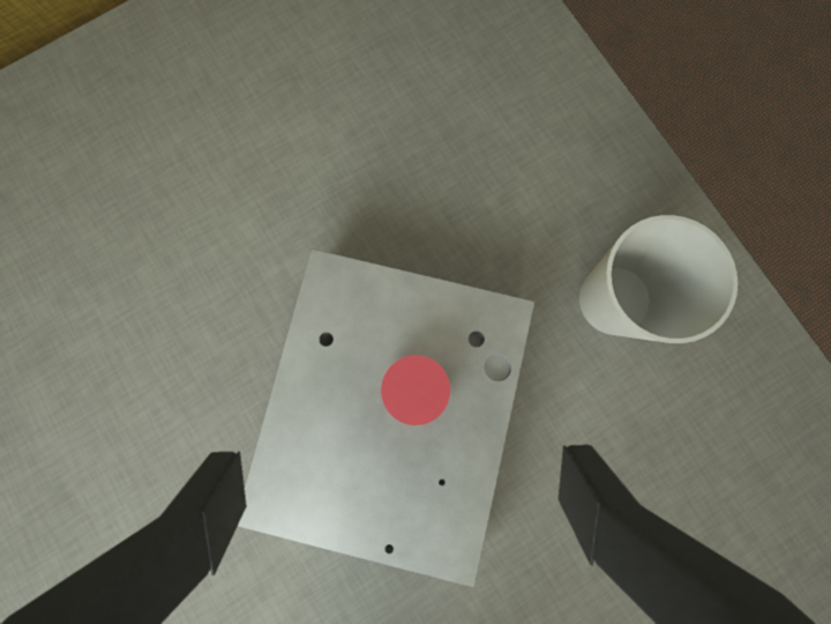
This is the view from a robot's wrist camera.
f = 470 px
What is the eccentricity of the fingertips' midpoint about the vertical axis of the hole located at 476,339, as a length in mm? 76
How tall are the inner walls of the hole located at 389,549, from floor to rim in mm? 12
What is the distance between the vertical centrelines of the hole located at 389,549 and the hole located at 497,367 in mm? 148
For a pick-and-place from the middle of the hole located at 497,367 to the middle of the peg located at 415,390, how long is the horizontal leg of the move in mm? 62
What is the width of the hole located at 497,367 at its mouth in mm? 20
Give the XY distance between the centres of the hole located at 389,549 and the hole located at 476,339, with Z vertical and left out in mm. 160
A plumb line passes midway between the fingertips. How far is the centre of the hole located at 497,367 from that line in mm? 74
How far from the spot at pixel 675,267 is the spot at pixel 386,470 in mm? 270
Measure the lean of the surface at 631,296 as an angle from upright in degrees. 90
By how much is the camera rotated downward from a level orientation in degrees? 82
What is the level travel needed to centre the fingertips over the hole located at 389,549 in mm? 89
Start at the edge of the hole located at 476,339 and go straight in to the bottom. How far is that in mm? 23
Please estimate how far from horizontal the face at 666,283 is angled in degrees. 82
